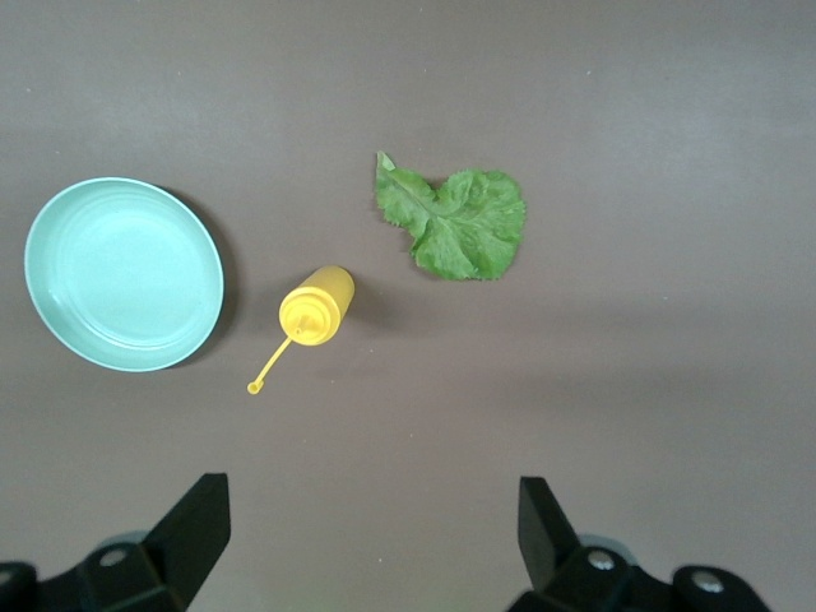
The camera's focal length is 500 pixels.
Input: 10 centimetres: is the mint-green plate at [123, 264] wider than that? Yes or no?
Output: yes
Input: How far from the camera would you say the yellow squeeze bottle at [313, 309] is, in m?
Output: 0.372 metres
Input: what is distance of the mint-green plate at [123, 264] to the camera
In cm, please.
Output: 51.2 centimetres
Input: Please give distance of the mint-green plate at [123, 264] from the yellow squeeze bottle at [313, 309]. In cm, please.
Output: 27.1 centimetres
